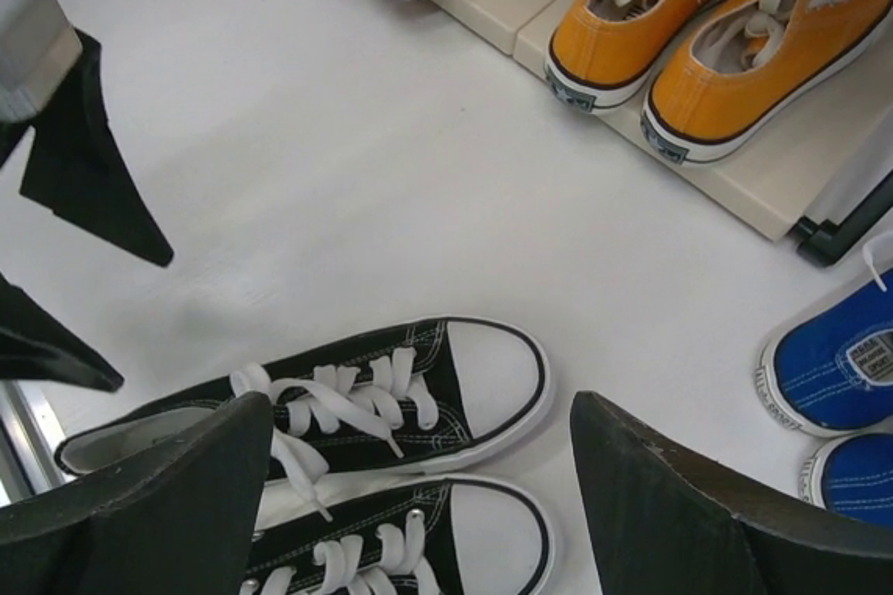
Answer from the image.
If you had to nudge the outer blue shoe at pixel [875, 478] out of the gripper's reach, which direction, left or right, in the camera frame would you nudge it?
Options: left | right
right
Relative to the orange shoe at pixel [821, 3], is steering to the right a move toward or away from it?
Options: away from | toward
toward
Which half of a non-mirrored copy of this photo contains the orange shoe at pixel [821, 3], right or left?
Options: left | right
right
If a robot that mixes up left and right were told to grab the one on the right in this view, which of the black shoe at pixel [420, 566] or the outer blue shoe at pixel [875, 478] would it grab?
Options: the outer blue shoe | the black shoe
the black shoe
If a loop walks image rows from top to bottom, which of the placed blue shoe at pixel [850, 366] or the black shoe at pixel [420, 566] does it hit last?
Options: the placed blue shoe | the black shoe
the black shoe
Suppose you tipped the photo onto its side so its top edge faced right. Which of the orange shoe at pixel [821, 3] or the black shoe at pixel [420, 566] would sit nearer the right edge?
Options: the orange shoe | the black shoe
the orange shoe
